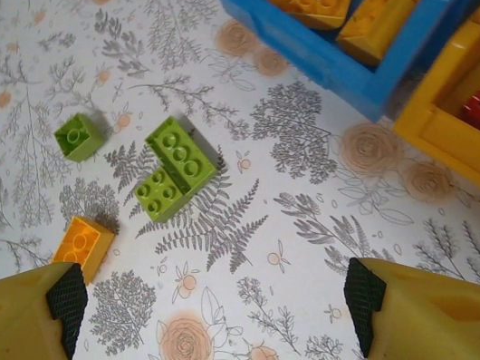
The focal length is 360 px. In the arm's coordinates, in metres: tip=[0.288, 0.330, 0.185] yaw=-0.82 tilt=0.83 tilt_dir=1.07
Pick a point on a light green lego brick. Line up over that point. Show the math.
Light green lego brick: pixel (158, 194)
Spot straight below the gripper: (292, 270)
Gap right in the image ≈ -0.095 m
Gap up in the image ≈ 0.058 m
Image right, in the arm's axes = (cos(yaw), sin(yaw)) = (cos(-0.82), sin(-0.82)) = (0.682, -0.731)
Image up, in the arm's axes = (-sin(yaw), cos(yaw)) = (0.731, 0.682)
Move = gap right · image right + gap up · image up = -0.095 · (0.682, -0.731) + 0.058 · (0.731, 0.682) = (-0.022, 0.109) m
Target = tip + move = (0.288, 0.330) + (-0.022, 0.109) = (0.266, 0.439) m
Length of the move = √((-0.022)² + 0.109²) = 0.111 m
Lined up to begin with (within 0.02 m)? 0.111 ≥ 0.02, so no
